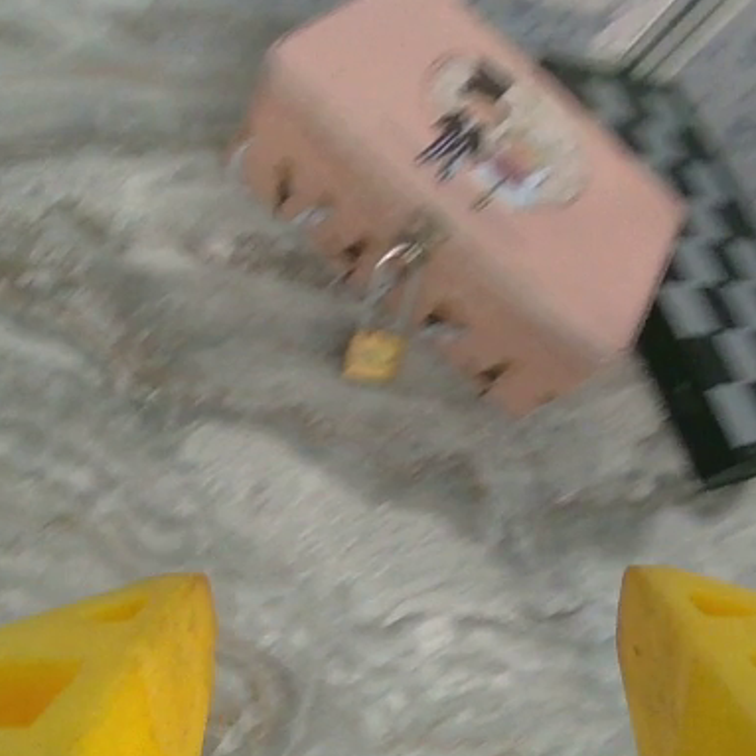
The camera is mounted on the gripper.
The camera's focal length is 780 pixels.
From the padlock, the jaws are off to the right as seen in the photo.
Given the location of the pink box at (395, 113), the move that brings the padlock at (378, 344) there in camera terms is 9 mm to the right, 123 mm up and 0 mm back.
